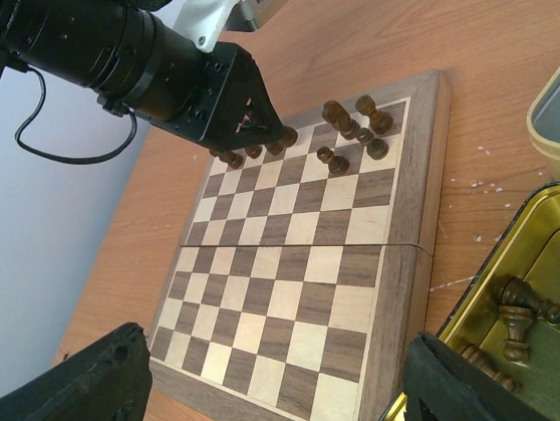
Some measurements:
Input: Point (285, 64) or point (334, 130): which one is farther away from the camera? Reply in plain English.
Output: Point (285, 64), I'd say.
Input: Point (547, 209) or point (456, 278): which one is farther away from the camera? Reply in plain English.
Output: Point (456, 278), I'd say.
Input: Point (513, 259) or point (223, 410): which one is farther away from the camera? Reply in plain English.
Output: Point (223, 410), I'd say.
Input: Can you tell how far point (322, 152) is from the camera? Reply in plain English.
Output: Its depth is about 12.1 inches.
